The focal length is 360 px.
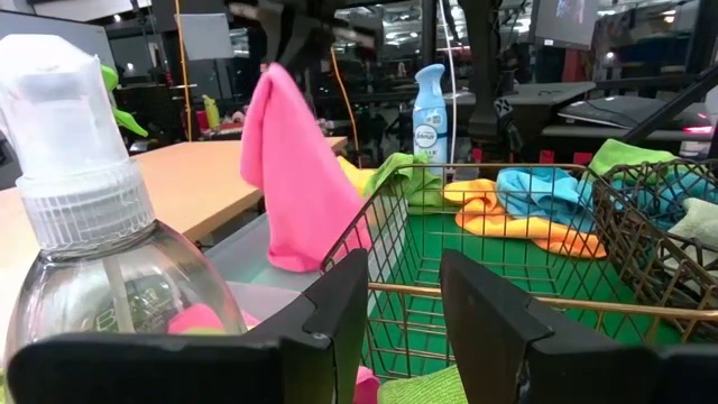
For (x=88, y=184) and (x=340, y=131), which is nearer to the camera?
(x=88, y=184)

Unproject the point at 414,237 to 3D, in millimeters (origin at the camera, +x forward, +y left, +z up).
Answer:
(546, -78, -47)

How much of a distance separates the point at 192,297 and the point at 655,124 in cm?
76.0

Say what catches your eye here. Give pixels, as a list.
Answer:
- clear spray bottle [91,258]

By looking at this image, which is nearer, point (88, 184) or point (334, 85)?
point (88, 184)

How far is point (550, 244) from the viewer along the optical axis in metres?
0.48

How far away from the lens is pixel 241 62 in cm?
353.1

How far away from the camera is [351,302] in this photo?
74 mm

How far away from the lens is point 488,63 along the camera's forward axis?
0.62 meters

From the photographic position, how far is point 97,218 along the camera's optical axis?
0.11 metres

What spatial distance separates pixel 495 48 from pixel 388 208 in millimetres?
342

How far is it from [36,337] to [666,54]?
417.7cm

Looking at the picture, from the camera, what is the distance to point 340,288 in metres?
0.08

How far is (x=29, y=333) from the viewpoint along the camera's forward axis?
108 mm

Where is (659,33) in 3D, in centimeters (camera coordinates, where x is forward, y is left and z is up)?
(302.2, -249.5, 145.1)

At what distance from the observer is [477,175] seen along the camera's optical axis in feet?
2.52

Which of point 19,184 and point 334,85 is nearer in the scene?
point 19,184

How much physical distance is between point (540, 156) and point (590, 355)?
3.591 ft
